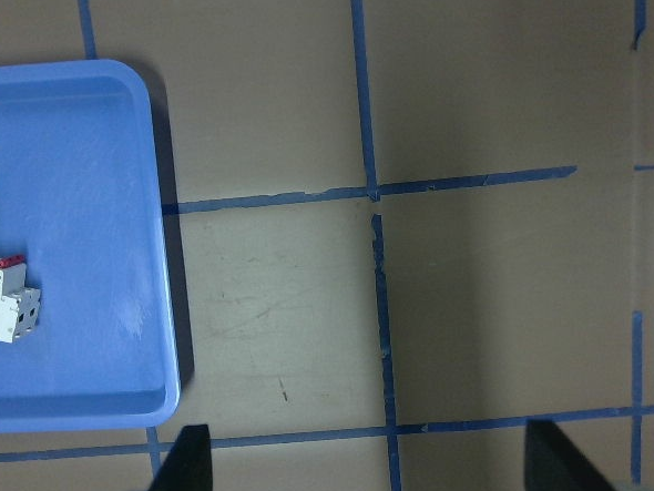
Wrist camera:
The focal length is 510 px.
what is distance of the surface at column 411, row 483 to the camera
Measure in inches. Roughly is fine.
20 in
How far does the surface at column 620, row 18 lie from the point of view of this shot, in inches? Roughly is fine.
18 in
Tell me the distance between the camera and the surface at column 313, row 430. Measure in inches. Roughly is fine.
20 in
What is the distance between the camera and the surface at column 165, row 10, in inches? Roughly is fine.
18 in
I want to know how far the surface at column 17, row 229 is from the camera. Measure in inches. Roughly is fine.
19 in
What's the 3D distance the surface at column 411, row 483 to the surface at column 361, row 161, in inches? Roughly is fine.
13 in
Distance between the surface at column 620, row 18 and the surface at column 313, row 430 please
Measure in inches. Roughly is fine.
19 in
